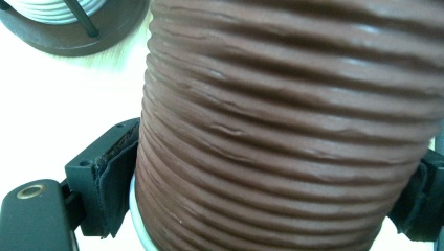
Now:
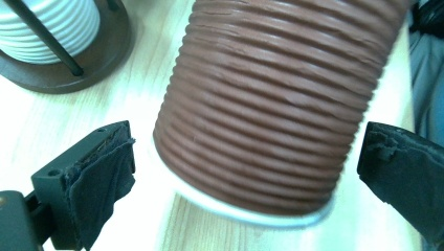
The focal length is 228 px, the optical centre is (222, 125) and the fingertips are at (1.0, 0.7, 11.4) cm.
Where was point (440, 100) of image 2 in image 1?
out of view
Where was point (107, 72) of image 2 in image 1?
[122, 34]
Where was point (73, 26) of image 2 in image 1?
out of view
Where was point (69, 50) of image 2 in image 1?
[84, 10]
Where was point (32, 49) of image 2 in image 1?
[48, 7]
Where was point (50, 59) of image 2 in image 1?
[65, 18]
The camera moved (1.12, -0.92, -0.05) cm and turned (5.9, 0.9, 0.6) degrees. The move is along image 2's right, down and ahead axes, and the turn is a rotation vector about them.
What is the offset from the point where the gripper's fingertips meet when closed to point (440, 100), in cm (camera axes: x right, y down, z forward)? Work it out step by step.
Same point in image 1: out of view, so can't triangulate
Depth ≈ 19.2 cm
Right of the camera = (x - centre x) × depth / focal length = (440 - 222) × 19.2 / 228 = 18.4 cm
Down from the camera = (y - centre y) × depth / focal length = (100 - 125) × 19.2 / 228 = -2.1 cm
Offset = (right, down, depth) - fingertips = (18.4, -2.1, 19.2) - (1.0, 0.7, 11.4) = (17.4, -2.8, 7.8) cm
Between the fingers? no
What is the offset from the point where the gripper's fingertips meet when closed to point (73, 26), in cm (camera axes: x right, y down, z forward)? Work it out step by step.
Same point in image 1: out of view, so can't triangulate
Depth ≈ 15.4 cm
Right of the camera = (x - centre x) × depth / focal length = (73 - 222) × 15.4 / 228 = -10.1 cm
Down from the camera = (y - centre y) × depth / focal length = (26 - 125) × 15.4 / 228 = -6.7 cm
Offset = (right, down, depth) - fingertips = (-10.1, -6.7, 15.4) - (1.0, 0.7, 11.4) = (-11.1, -7.4, 4.0) cm
Between the fingers? no
